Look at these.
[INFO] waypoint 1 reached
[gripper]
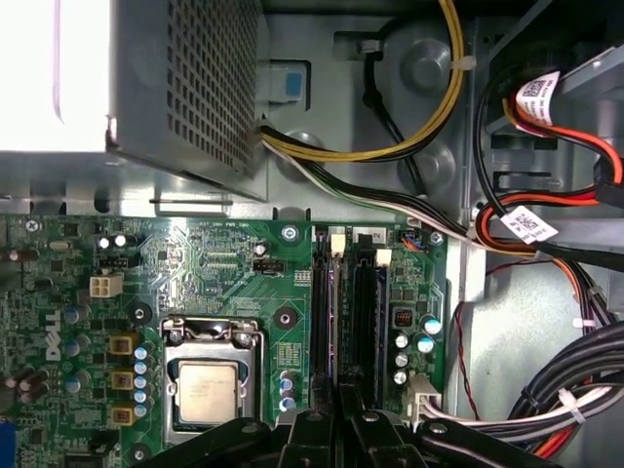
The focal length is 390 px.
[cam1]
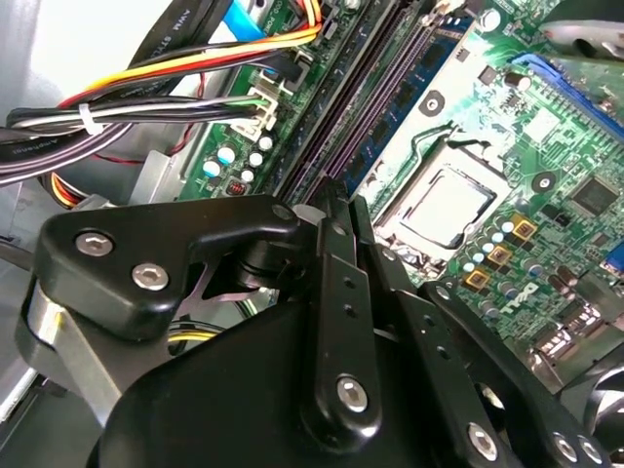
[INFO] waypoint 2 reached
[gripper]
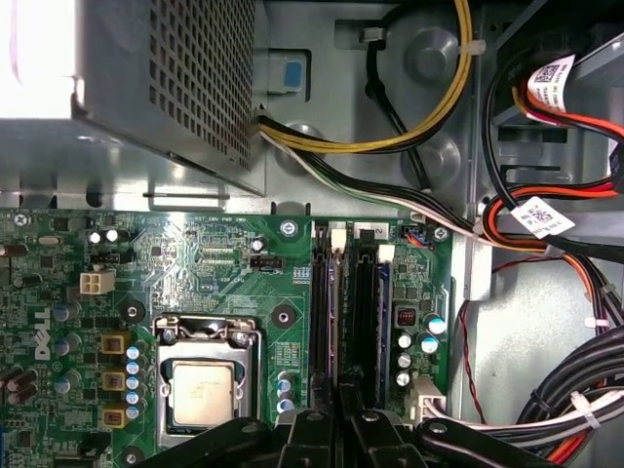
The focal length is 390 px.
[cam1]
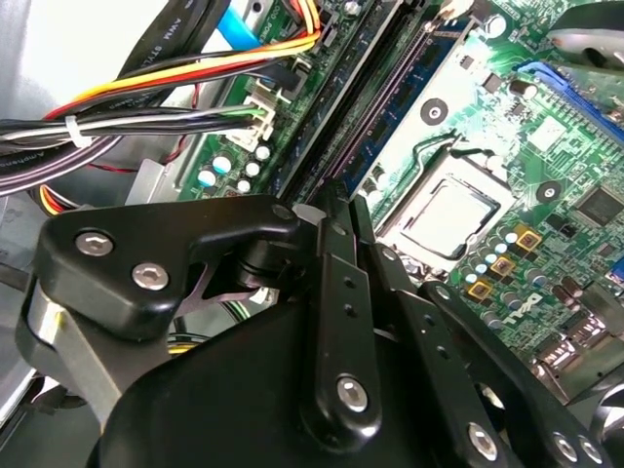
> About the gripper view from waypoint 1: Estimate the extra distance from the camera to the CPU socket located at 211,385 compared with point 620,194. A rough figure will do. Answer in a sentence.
Seen from the camera, the CPU socket located at 211,385 lies further off than point 620,194 by about 8 centimeters.
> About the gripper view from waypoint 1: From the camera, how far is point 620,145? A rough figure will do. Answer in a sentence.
Point 620,145 appears at a camera distance of 19 centimeters.
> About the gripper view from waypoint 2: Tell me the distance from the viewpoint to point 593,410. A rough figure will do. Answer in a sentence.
Point 593,410 is at a depth of 13 centimeters.
